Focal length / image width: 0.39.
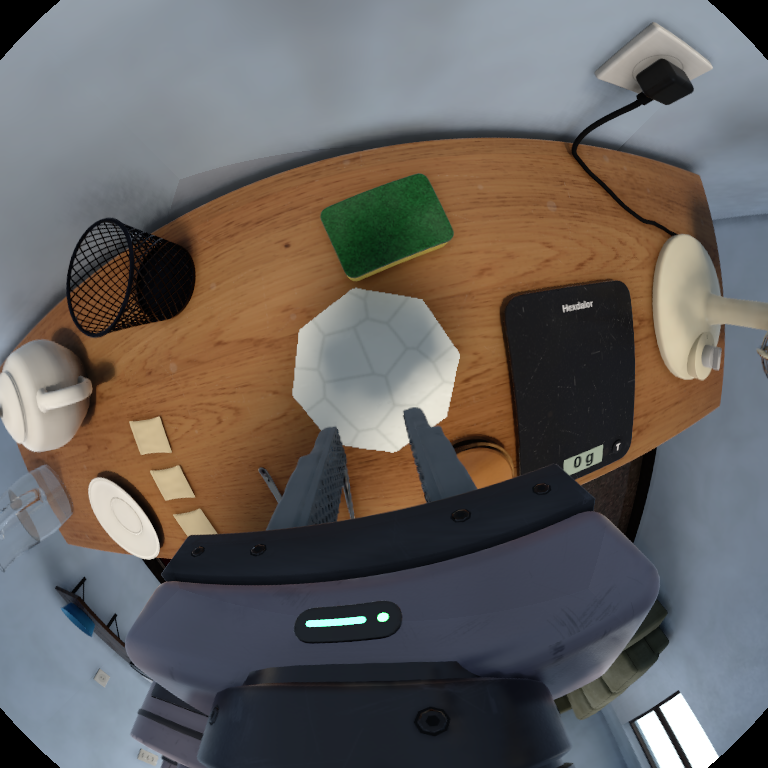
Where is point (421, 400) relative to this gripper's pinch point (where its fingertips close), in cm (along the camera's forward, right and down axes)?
(10.1, 4.1, -1.6)

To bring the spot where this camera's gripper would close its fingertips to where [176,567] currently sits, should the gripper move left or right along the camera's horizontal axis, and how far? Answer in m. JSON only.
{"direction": "left", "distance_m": 0.050}

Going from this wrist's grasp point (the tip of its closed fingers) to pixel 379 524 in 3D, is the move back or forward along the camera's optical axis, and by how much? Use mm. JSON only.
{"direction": "back", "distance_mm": 116}

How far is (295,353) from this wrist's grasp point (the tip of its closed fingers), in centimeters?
12.9

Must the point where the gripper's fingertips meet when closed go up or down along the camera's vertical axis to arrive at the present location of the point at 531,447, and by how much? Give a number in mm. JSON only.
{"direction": "down", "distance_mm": 34}

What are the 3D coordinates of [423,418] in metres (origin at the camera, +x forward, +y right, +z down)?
(0.159, 0.021, 0.018)

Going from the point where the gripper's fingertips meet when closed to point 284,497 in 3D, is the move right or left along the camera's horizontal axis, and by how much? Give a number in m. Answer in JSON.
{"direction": "left", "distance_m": 0.033}

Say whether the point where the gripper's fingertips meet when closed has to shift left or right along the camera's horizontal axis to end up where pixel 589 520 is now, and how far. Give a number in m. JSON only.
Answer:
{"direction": "right", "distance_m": 0.047}

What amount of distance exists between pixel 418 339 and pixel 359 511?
0.638ft

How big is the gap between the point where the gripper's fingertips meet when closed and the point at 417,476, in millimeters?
143

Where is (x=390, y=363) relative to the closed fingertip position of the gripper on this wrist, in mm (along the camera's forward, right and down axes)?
(91, 12, -50)

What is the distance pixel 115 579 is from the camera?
949mm

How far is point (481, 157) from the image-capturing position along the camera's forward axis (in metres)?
0.23

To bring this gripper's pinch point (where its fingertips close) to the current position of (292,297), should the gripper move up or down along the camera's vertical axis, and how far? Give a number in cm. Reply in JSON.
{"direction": "up", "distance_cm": 11.0}

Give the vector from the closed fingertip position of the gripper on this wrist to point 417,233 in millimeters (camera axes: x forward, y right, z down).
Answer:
(35, 33, -150)

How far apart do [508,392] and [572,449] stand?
106 millimetres

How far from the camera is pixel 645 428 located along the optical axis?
0.31 metres

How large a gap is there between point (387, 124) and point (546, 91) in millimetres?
149

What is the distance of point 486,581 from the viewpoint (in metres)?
0.04

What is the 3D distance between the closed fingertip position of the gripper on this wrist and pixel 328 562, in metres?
0.13
